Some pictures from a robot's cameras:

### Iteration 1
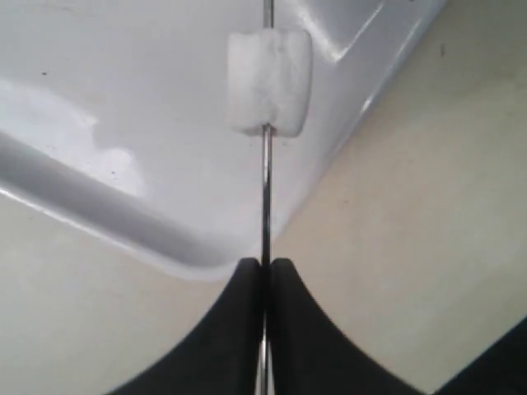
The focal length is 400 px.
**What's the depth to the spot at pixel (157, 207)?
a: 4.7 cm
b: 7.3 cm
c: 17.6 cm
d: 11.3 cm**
c

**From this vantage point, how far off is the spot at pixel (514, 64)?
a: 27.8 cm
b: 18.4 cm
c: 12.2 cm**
b

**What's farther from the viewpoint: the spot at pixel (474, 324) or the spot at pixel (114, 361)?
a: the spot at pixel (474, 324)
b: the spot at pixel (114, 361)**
a


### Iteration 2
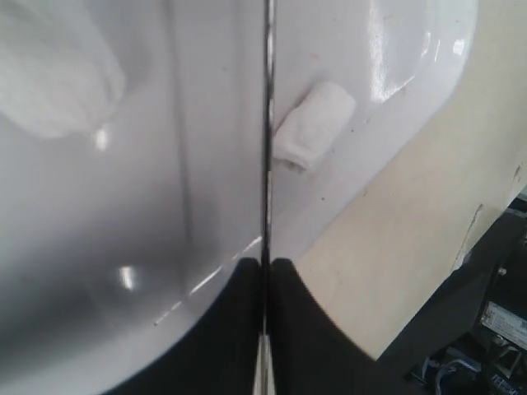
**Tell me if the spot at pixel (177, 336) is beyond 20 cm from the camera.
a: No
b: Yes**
a

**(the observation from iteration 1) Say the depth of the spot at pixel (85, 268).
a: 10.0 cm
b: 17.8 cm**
b

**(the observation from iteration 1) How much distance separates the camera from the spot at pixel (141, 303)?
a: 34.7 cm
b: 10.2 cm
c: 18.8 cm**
c

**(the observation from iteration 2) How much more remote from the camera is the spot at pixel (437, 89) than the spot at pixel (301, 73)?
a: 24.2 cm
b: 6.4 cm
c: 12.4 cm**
b

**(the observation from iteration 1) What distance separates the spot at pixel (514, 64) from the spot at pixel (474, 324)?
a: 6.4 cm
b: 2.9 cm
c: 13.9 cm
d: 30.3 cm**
c

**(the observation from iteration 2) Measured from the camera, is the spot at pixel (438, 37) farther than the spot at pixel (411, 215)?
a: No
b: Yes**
a

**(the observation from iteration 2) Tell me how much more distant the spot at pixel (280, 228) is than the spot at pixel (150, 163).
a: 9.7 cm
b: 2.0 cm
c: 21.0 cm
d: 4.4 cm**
d

